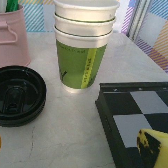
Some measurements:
Question: Sideways distance, fingertips to the chessboard near x=145, y=112?
1: right: 9.8 cm
2: left: 9.8 cm
Answer: 1

Question: How far past the fingertips, in the pointing direction, is the chessboard near x=145, y=112?
1: 15.3 cm
2: 7.2 cm
3: 32.4 cm
4: 3.4 cm
Answer: 2

